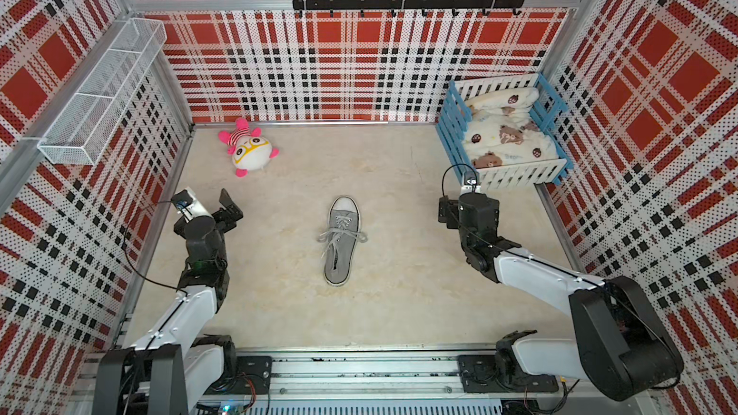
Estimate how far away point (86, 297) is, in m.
0.779
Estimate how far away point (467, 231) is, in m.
0.716
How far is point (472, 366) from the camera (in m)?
0.753
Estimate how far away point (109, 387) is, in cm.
40.9
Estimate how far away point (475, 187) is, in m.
0.770
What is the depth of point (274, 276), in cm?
90.5
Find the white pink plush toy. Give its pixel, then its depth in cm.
(249, 150), 106.4 cm
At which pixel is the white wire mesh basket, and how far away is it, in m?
(73, 139), 0.690 m
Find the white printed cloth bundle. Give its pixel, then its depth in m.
(500, 130), 1.059 m
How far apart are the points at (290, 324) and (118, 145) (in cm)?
62.9
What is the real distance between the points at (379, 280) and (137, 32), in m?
0.905
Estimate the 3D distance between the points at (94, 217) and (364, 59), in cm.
83.6
